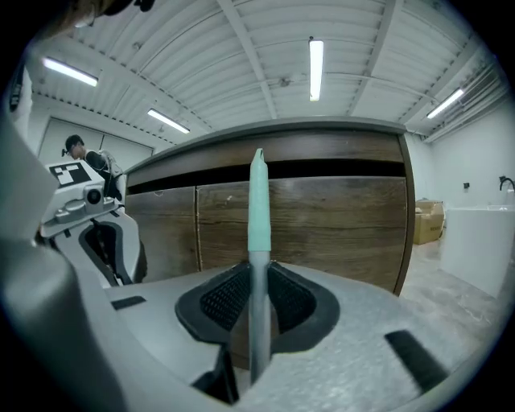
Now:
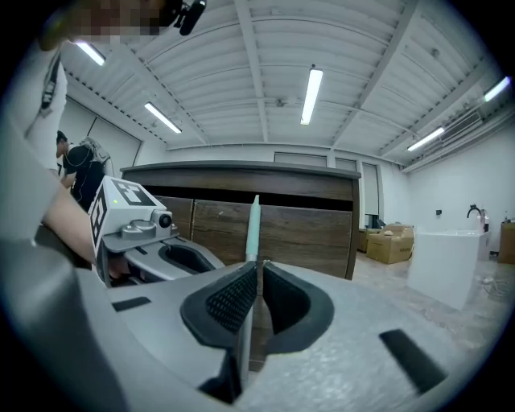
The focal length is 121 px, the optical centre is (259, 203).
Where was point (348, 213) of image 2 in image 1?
[401, 180]
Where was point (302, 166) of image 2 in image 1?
[331, 118]
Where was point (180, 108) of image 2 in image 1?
[183, 108]
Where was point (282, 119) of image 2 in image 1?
[290, 99]
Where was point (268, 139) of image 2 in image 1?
hidden
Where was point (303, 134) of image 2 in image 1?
[315, 112]
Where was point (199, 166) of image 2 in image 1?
[196, 145]
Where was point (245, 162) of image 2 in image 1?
[252, 125]
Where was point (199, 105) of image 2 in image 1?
[202, 101]
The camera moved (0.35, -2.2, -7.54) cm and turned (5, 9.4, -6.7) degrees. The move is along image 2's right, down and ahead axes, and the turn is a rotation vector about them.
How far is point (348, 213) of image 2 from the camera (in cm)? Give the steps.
Same point in image 1: (401, 180)
Lens distortion: too large to triangulate
Estimated depth ≈ 23.5 cm
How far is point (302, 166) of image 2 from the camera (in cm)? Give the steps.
Same point in image 1: (331, 118)
Lens distortion: too large to triangulate
Estimated depth ≈ 24.6 cm
